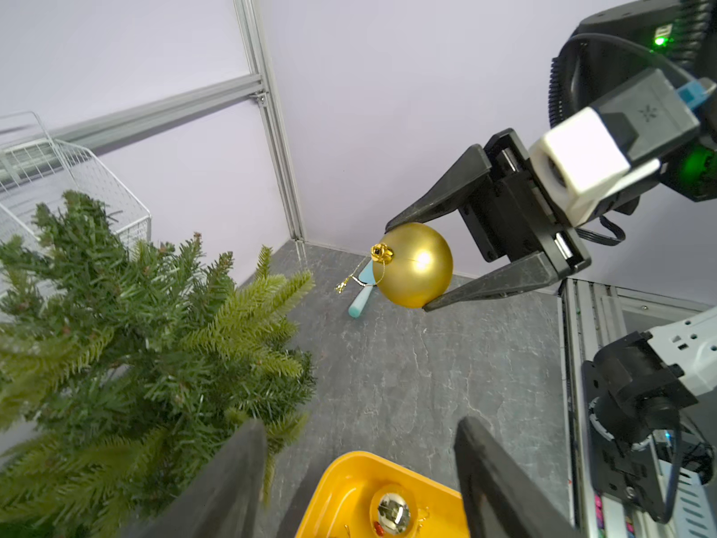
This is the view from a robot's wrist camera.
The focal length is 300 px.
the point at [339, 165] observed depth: 29.8 in
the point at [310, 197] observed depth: 33.5 in
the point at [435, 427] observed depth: 18.1 in
